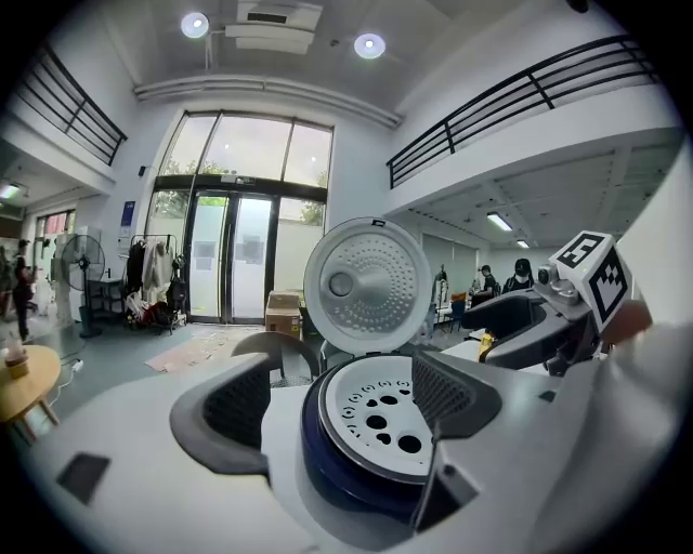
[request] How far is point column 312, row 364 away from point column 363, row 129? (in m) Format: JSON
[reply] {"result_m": 5.50}
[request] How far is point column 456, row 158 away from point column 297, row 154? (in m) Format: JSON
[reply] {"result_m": 3.42}
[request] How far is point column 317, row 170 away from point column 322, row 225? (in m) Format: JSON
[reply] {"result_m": 1.42}
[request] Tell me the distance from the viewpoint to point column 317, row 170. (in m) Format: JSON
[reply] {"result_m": 3.60}
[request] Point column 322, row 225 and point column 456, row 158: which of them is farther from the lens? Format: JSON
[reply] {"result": "point column 322, row 225"}
